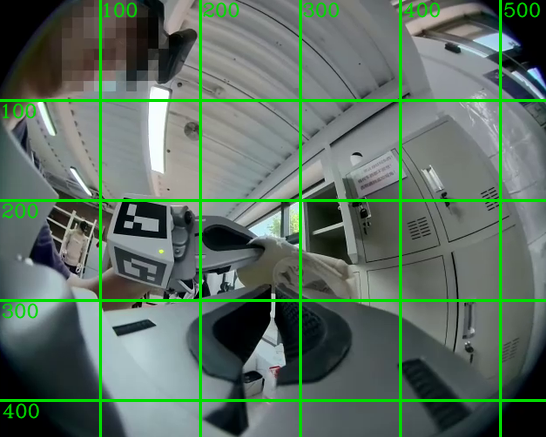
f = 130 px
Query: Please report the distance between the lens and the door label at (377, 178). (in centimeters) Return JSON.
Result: {"result_cm": 44.5}
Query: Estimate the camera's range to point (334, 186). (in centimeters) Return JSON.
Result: {"result_cm": 65.4}
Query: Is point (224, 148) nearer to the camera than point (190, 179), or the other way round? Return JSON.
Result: {"result": "point (224, 148)"}
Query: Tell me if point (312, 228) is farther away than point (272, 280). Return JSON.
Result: {"result": true}
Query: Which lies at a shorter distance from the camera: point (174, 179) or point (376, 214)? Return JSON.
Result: {"result": "point (376, 214)"}
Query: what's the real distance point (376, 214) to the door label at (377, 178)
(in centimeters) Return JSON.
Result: {"result_cm": 15.8}
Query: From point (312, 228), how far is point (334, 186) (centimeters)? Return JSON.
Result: {"result_cm": 27.2}
